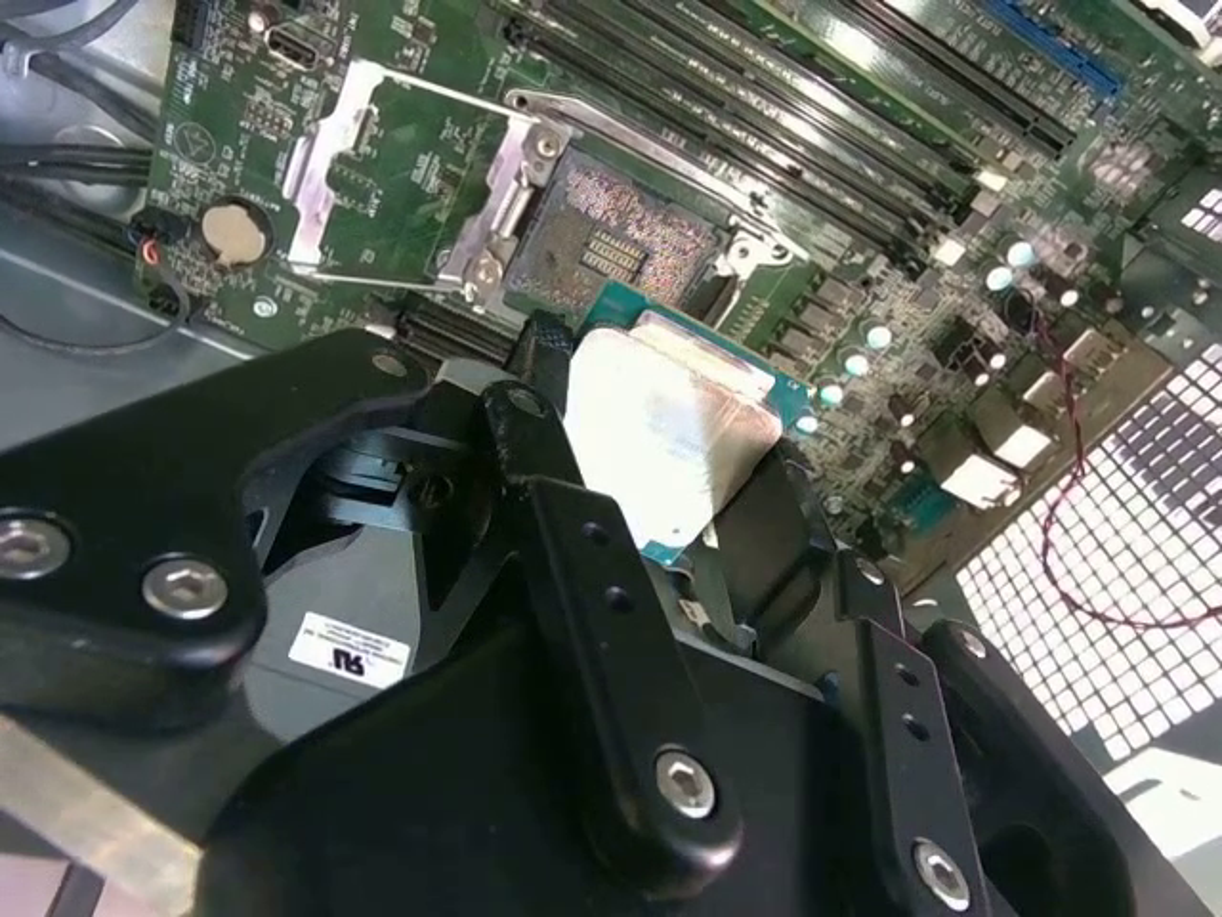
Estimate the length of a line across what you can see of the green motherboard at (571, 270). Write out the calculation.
Physical span ≈ 31.9 cm
Opposite edges: (176, 270), (1123, 270)
Span in pixels = 1123 - 176 = 947 px
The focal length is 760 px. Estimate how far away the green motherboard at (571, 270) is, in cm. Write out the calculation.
Distance = focal length · physical span / span in pixels = 760 · 31.9 / 947 = 25.6 cm
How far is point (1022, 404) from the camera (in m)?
0.261
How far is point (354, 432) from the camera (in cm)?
9.2
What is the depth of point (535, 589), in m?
0.080
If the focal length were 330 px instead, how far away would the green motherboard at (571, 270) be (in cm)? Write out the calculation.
Distance = focal length · physical span / span in pixels = 330 · 31.9 / 947 = 11.1 cm
